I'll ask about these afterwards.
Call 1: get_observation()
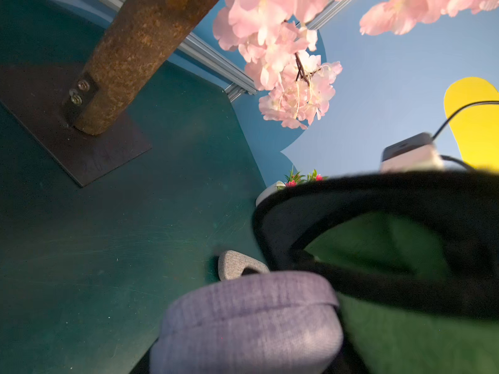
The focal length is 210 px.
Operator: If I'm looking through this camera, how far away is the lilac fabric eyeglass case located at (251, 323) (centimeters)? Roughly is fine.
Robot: 6 centimeters.
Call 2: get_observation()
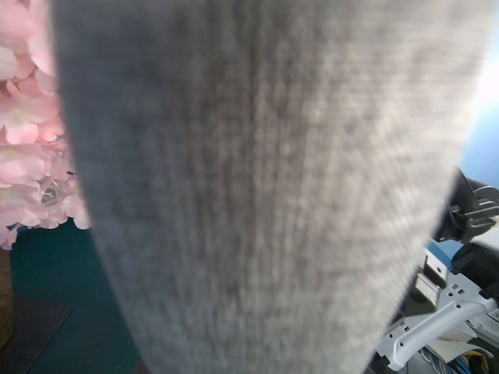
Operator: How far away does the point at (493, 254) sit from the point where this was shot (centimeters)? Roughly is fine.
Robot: 30 centimeters.
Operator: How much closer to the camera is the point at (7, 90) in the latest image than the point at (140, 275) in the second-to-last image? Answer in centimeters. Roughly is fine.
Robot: 14 centimeters.
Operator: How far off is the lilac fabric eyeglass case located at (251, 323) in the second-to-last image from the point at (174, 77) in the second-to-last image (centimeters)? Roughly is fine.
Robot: 53 centimeters.
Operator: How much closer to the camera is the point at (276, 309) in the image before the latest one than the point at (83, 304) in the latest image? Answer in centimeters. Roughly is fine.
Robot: 30 centimeters.
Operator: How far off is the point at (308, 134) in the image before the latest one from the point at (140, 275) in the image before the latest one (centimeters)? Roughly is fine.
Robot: 56 centimeters.
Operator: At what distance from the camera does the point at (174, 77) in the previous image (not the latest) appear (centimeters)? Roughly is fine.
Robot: 48 centimeters.
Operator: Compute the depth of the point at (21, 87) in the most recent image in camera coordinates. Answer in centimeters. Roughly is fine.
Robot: 13 centimeters.
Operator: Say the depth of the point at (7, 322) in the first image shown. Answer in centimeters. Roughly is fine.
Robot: 17 centimeters.
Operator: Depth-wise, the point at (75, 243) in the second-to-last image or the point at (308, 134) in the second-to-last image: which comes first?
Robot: The point at (75, 243) in the second-to-last image.
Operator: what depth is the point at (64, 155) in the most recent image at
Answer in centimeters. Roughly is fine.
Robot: 16 centimeters.
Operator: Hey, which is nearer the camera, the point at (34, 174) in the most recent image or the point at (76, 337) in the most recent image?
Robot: The point at (34, 174) in the most recent image.
